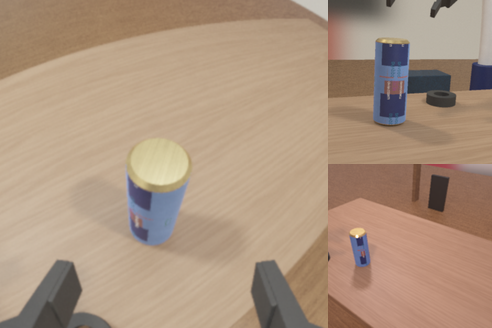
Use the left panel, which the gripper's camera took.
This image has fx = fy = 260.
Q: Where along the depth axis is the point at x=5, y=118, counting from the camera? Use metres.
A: 0.39 metres
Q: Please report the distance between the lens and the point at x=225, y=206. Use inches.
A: 13 inches
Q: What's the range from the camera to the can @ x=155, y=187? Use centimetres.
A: 19 centimetres
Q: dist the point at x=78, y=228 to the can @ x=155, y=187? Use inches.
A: 6 inches
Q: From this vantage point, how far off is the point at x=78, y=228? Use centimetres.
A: 30 centimetres
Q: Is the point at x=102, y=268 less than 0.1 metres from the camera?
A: No
